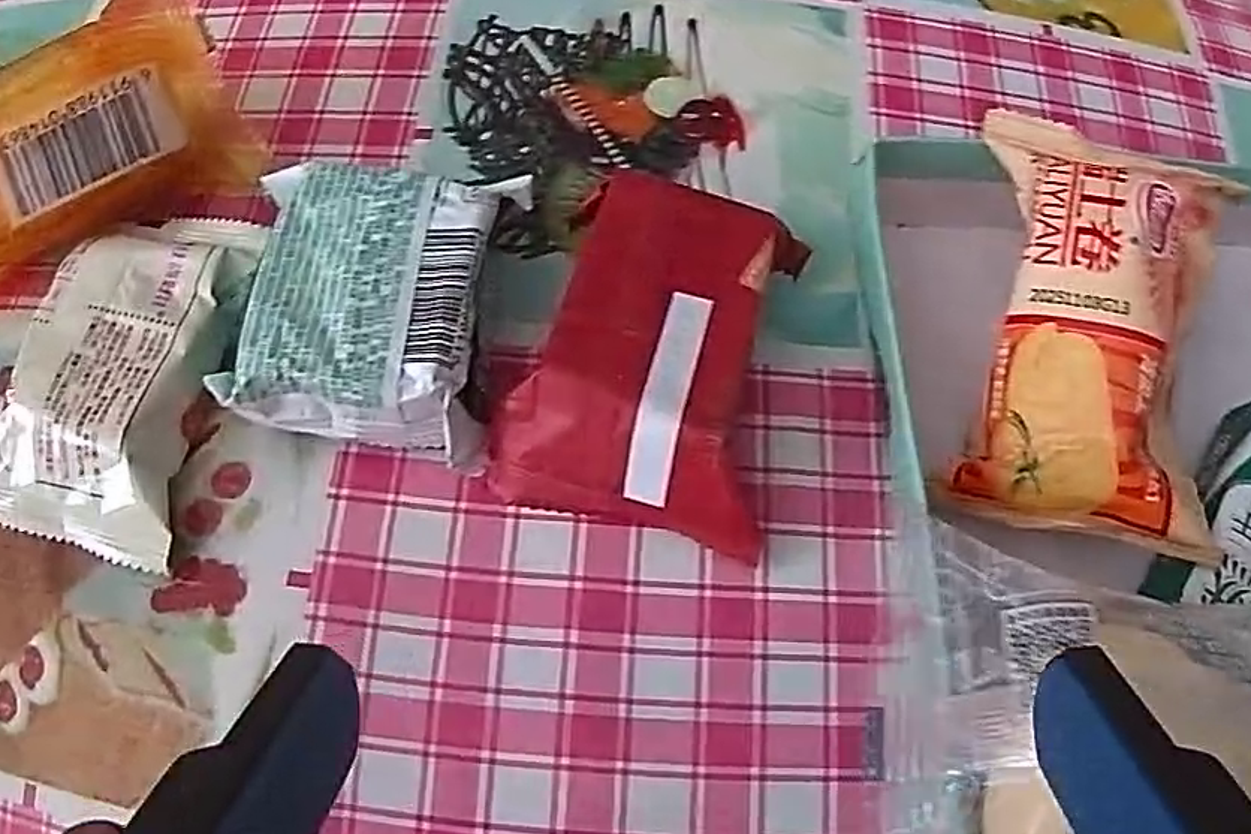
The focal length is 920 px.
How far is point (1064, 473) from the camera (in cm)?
17.0
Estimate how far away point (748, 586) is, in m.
0.189
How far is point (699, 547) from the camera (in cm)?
19.2
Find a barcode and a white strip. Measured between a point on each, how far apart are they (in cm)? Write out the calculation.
Barcode: at (108, 131), depth ≈ 18.4 cm
White strip: at (690, 313), depth ≈ 18.9 cm
Offset across the image ≈ 14.9 cm
Depth offset = 18.9 − 18.4 = 0.5 cm
Distance = √(offset across the image² + depth offset²) = √(14.9² + 0.5²) = 14.9 cm
